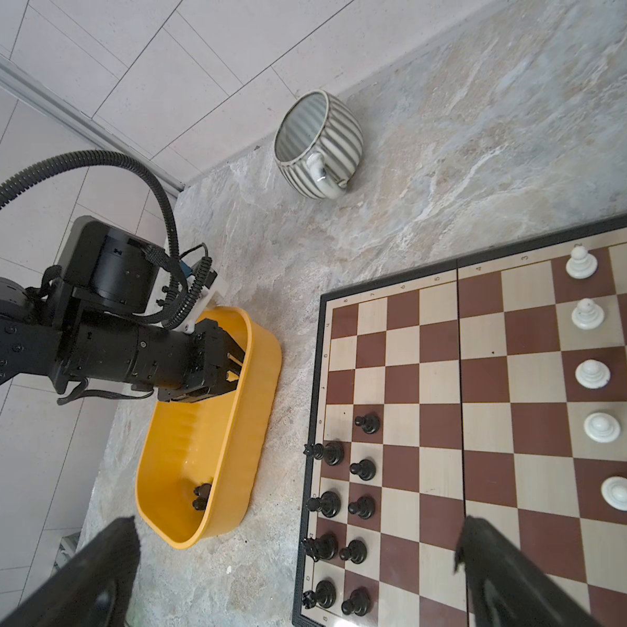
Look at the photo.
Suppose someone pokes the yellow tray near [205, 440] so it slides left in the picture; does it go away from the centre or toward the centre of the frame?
away from the centre
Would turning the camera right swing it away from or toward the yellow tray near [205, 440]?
away from
